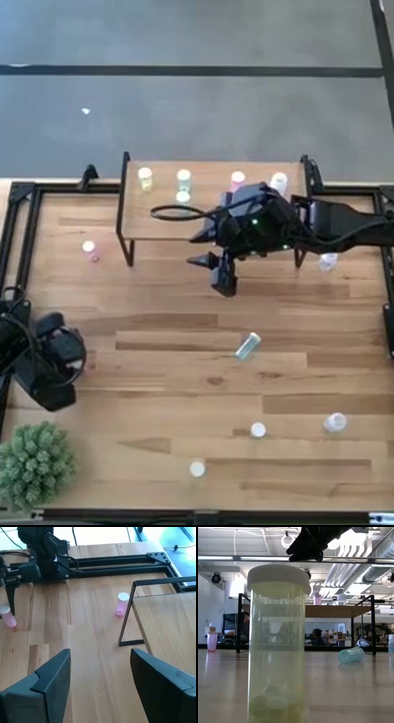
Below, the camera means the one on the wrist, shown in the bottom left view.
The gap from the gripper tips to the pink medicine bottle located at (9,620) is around 13.9 in.
